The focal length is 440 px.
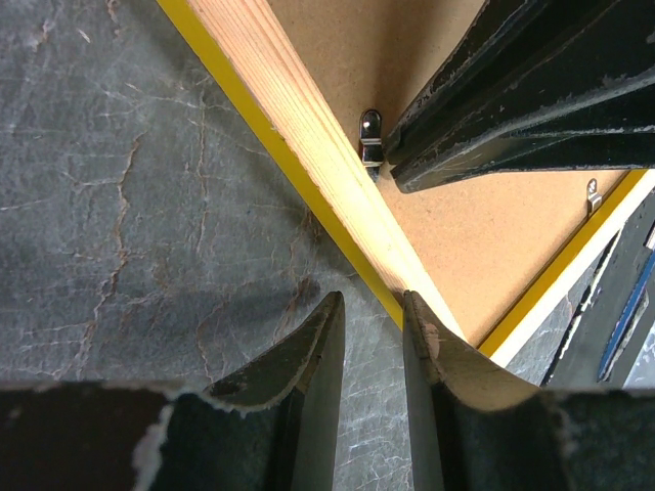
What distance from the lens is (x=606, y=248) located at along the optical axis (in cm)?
25.1

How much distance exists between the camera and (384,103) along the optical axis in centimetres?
13.2

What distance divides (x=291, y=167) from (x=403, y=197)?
4.6cm

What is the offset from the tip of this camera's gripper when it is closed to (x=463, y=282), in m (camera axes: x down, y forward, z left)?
(-0.004, 0.029, -0.041)

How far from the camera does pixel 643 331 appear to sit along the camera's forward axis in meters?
0.31

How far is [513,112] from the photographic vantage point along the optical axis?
0.09 meters

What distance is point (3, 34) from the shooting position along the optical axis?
9.6 cm

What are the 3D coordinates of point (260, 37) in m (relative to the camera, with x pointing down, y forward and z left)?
(-0.045, 0.098, 0.014)

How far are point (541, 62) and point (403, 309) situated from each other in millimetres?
82

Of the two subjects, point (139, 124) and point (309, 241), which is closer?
point (139, 124)

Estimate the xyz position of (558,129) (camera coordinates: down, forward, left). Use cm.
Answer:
(-2.7, 9.7, -5.4)

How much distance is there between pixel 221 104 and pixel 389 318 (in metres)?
0.10

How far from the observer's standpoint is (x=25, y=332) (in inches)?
4.50

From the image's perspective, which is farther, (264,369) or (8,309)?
(8,309)

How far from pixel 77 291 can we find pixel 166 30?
0.220ft

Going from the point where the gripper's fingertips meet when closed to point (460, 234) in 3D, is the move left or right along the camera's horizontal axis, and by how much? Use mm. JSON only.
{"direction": "right", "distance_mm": 36}

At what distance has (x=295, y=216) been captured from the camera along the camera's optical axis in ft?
0.46

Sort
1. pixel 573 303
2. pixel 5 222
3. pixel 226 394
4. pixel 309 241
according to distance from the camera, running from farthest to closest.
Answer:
pixel 573 303 > pixel 309 241 > pixel 5 222 > pixel 226 394

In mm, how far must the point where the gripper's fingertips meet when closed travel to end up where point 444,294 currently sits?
41

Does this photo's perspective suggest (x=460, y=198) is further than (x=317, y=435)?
Yes

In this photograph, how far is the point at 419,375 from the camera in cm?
8.9

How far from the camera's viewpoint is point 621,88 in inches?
2.82

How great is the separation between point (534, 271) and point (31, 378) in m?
0.19

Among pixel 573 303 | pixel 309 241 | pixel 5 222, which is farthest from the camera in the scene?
pixel 573 303

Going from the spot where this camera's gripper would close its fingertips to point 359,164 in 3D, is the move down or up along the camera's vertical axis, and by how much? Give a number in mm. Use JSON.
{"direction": "up", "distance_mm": 41}

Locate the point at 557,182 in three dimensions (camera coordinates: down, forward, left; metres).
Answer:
(-0.028, 0.188, -0.103)

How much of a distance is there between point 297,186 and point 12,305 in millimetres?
73
